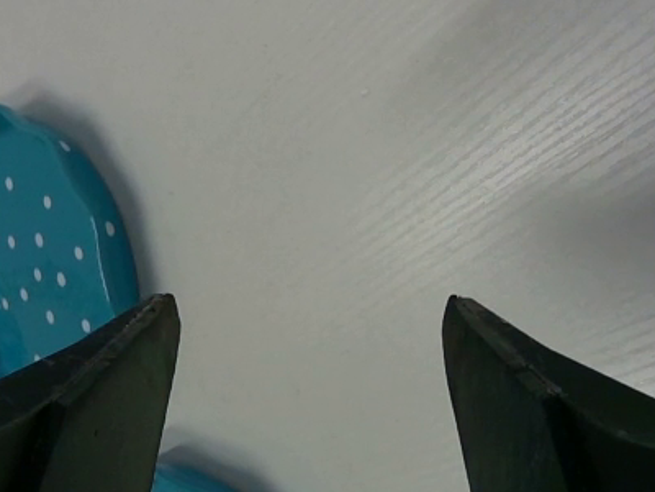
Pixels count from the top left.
> How far are the pincers' tips from the dotted plate at pixel (35, 259) in centimeters?
27.5 centimetres.
